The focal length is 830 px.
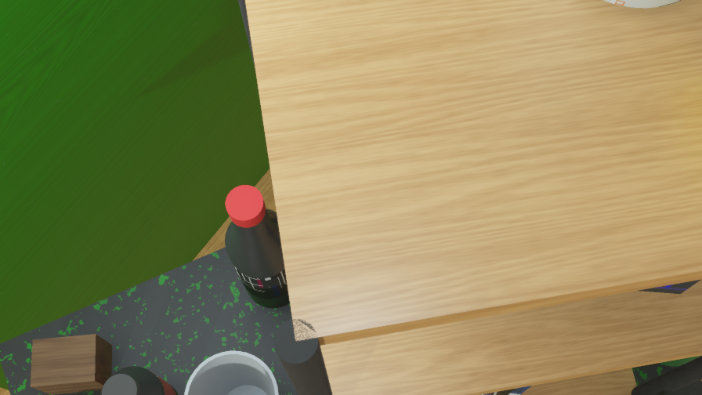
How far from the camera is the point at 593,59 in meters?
0.341

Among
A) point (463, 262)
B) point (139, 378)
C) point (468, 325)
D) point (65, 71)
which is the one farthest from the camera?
point (65, 71)

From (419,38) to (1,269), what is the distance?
36.72 inches

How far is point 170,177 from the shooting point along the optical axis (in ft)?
4.580

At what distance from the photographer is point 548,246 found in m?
0.312

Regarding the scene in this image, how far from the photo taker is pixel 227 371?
776 mm

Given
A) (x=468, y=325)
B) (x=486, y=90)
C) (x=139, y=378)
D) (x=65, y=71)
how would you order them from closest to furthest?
(x=486, y=90), (x=468, y=325), (x=139, y=378), (x=65, y=71)

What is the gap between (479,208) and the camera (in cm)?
31.8

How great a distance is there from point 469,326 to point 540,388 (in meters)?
0.282

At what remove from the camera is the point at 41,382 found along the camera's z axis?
0.780 m

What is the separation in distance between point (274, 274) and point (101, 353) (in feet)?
0.659

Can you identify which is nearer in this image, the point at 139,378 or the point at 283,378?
the point at 139,378

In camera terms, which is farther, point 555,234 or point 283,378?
point 283,378

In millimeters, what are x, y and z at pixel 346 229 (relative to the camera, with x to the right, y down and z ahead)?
(-2, 12, 316)

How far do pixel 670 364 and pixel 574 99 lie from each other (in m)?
0.574

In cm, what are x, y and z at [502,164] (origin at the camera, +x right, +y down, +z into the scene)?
(5.9, -1.3, 32.4)

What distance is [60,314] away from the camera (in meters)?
1.346

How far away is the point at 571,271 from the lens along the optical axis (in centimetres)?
30.9

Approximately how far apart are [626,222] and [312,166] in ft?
0.401

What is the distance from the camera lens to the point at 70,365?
0.785 meters

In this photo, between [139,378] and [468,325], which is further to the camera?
[139,378]

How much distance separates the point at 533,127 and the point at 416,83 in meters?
0.050

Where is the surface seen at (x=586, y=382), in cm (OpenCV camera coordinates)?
(23.0, 18.0, 81.2)
